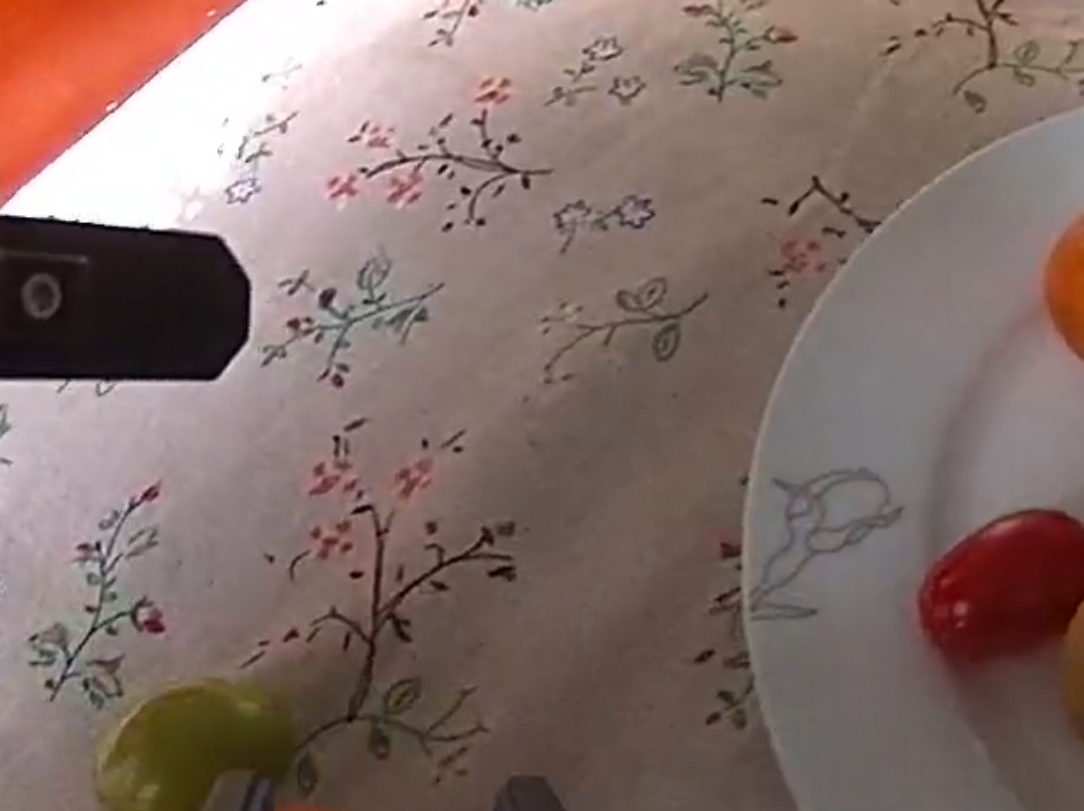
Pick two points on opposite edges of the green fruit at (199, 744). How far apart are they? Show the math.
Real span ≈ 3.5 cm
Opposite edges: (104, 804), (273, 698)
Apparent span = sqrt((273 - 104)^2 + (804 - 698)^2) = 199 px
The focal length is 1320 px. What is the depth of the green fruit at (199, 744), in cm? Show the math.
Depth = focal length * real span / apparent span = 1320 * 3.5 / 199 = 23.2 cm
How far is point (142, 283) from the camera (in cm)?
14.9
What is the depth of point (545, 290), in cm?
28.1
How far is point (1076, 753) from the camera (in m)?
0.17
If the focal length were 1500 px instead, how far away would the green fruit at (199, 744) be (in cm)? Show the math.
Depth = focal length * real span / apparent span = 1500 * 3.5 / 199 = 26.4 cm
